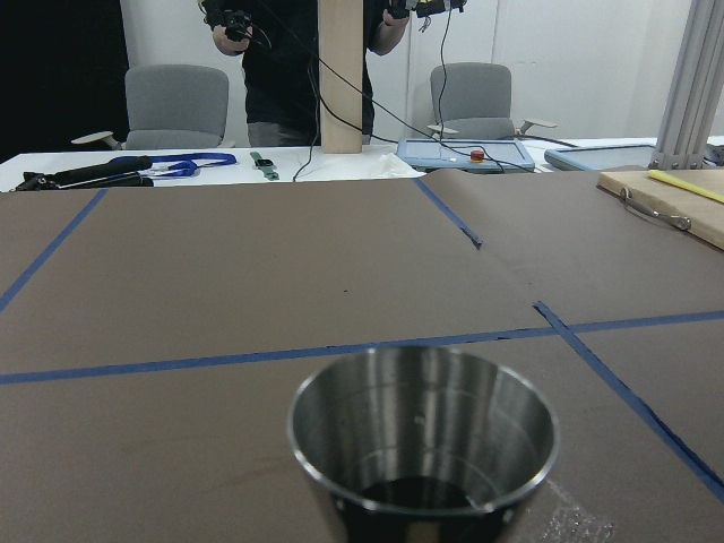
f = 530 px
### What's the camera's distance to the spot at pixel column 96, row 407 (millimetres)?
298

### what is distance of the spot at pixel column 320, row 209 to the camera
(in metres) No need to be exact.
0.60

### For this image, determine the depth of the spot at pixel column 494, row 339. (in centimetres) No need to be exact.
37

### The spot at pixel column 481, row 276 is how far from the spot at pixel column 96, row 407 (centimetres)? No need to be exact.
31

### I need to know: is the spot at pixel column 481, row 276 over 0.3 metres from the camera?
Yes

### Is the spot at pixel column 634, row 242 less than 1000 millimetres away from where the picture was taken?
Yes

